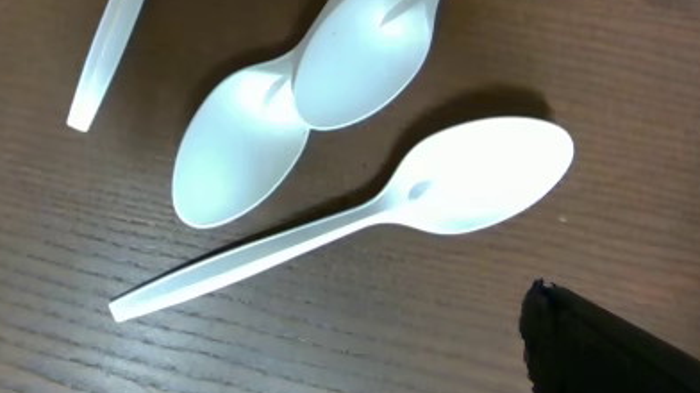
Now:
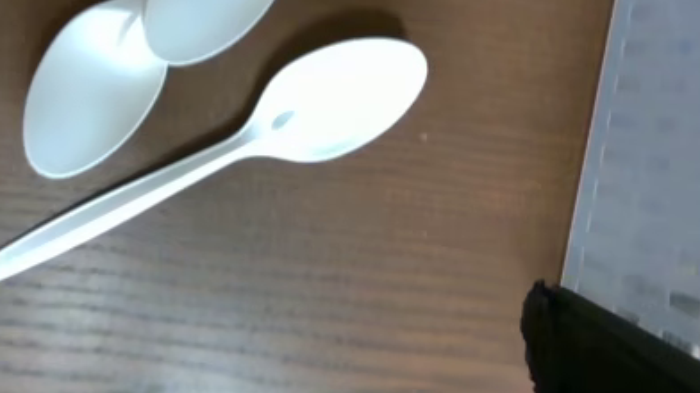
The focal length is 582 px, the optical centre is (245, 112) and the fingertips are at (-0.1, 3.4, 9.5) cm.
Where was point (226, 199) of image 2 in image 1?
[353, 262]
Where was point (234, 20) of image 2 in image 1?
[378, 89]
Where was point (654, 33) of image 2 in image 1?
out of view
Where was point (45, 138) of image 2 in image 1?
[191, 188]
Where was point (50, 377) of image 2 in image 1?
out of view
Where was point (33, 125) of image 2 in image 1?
[181, 175]
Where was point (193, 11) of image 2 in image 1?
[339, 78]
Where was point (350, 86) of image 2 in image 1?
[491, 163]
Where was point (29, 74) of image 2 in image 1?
[182, 126]
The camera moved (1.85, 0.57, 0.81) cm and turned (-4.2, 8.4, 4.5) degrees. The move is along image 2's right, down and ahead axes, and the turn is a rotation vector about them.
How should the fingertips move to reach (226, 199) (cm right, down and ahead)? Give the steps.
Match in image 1: (353, 262)
Lens distortion: small
Without the rotation = (353, 262) rotated by (4.2, -8.4, -4.5) degrees = (275, 210)
Parallax in x = 275 - 226 = 49 px
Pixels from centre = 275 - 245 = 30 px
Depth = (focal length · move right - pixels from centre · move ahead) / parallax = (582 · 1.85 - 30 · 0.81) / 49 = (1076.7 - 24.3) / 49 = 1052.4 / 49 = 21.5 cm
Right of the camera = (x - centre x) · depth / focal length = (226 - 245) · 21.5 / 582 = -0.7 cm
Down from the camera = (y - centre y) · depth / focal length = (199 - 112) · 21.5 / 582 = 3.2 cm
From the fingertips = (right, down, depth) - fingertips = (-0.7, 3.2, 21.5) - (-0.1, 3.4, 9.5) = (-0.6, -0.2, 12.0) cm
Between the fingers? no
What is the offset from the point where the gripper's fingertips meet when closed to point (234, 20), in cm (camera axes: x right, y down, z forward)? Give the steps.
Match in image 1: (378, 89)
Lens distortion: small
Without the rotation = (378, 89) rotated by (4.2, -8.4, -4.5) degrees = (287, 40)
Parallax in x = 287 - 234 = 53 px
Pixels from centre = 287 - 245 = 42 px
Depth = (focal length · move right - pixels from centre · move ahead) / parallax = (582 · 1.85 - 42 · 0.81) / 53 = (1076.7 - 34.02) / 53 = 1042.68 / 53 = 19.7 cm
Right of the camera = (x - centre x) · depth / focal length = (234 - 245) · 19.7 / 582 = -0.4 cm
Down from the camera = (y - centre y) · depth / focal length = (20 - 112) · 19.7 / 582 = -3.1 cm
From the fingertips = (right, down, depth) - fingertips = (-0.4, -3.1, 19.7) - (-0.1, 3.4, 9.5) = (-0.3, -6.5, 10.2) cm
Between the fingers? no
